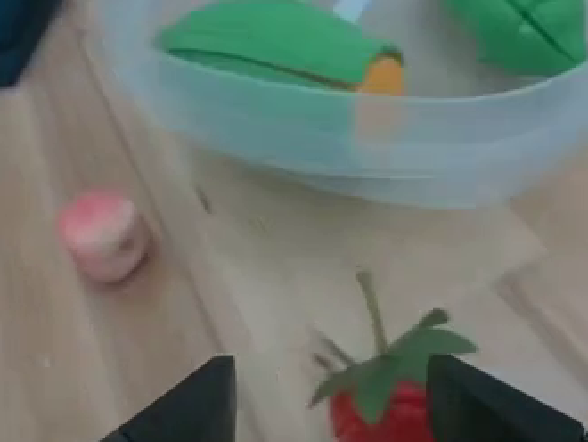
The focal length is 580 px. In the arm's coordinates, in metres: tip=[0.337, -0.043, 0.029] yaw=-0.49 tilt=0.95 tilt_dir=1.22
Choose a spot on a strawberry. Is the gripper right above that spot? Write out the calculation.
Strawberry: pixel (392, 421)
Where the gripper would land: (344, 415)
Error right in the image ≈ 0.010 m
Error up in the image ≈ -0.002 m
Image right, in the arm's axes = (cos(yaw), sin(yaw)) = (cos(-0.49), sin(-0.49)) = (0.882, -0.471)
Image up, in the arm's axes = (-sin(yaw), cos(yaw)) = (0.471, 0.882)
Move = error right × image right + error up × image up = 0.010 × (0.882, -0.471) + (-0.002) × (0.471, 0.882) = (0.008, -0.006) m
Target = tip + move = (0.337, -0.043) + (0.008, -0.006) = (0.345, -0.049) m
Distance to move = √(0.008² + (-0.006)²) = 0.010 m
Lined up (within 0.02 m)? 0.010 < 0.02, so yes
